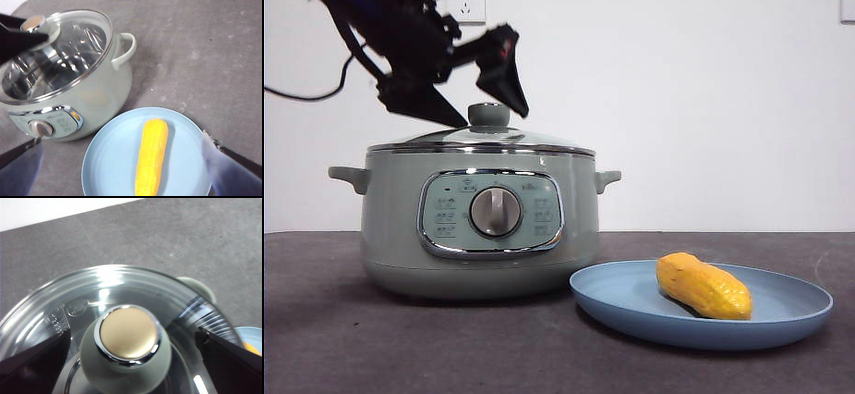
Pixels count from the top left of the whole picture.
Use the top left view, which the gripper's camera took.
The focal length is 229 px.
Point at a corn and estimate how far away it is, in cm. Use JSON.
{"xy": [151, 161], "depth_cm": 32.8}
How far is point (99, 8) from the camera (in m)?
0.75
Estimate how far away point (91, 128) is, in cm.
40.1
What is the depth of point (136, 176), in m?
0.33
